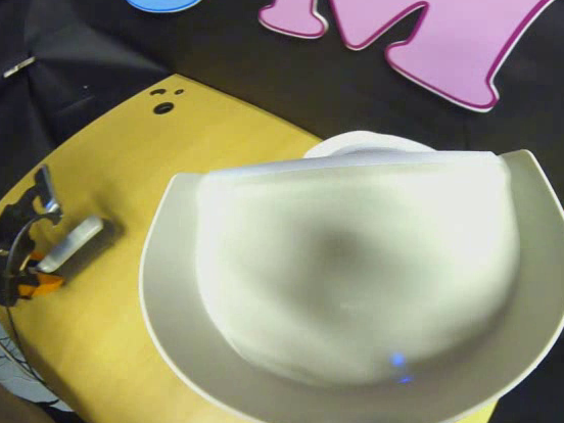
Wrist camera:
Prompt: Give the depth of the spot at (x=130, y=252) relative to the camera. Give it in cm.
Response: About 48.9 cm from the camera.

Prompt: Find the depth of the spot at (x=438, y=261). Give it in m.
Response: I'd estimate 0.152 m.

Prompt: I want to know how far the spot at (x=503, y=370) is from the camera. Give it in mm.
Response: Approximately 93 mm.

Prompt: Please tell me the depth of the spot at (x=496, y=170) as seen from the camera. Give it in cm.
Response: The spot at (x=496, y=170) sits about 15.1 cm away.

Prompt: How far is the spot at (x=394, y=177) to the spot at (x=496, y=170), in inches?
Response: It's about 2.3 in.

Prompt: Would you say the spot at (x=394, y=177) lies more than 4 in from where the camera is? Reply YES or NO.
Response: YES

